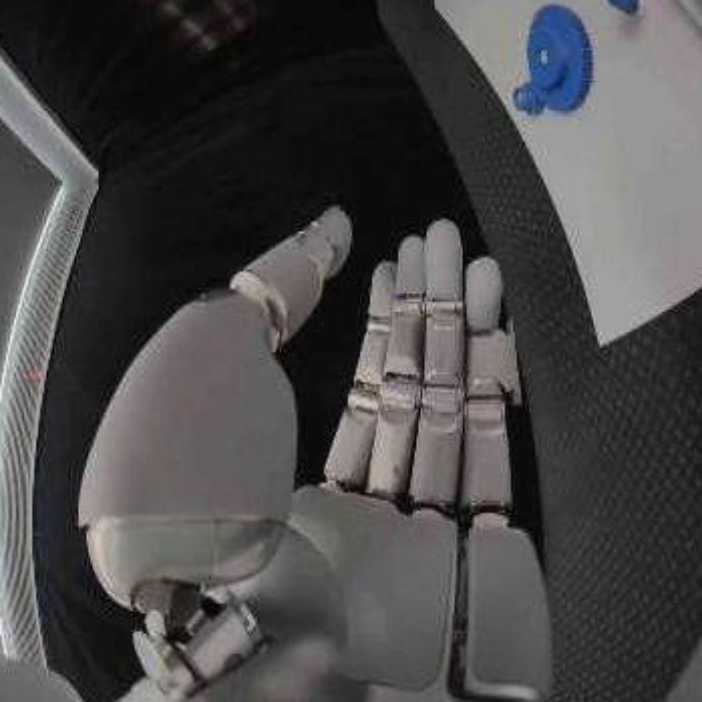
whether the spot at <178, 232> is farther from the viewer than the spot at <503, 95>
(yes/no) yes
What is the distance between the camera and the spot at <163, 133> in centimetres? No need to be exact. 104
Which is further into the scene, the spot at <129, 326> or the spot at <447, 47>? spot at <129, 326>
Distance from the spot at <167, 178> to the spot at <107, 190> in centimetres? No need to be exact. 63
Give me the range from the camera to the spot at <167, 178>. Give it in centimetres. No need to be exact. 94
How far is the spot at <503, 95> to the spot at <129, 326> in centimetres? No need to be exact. 115
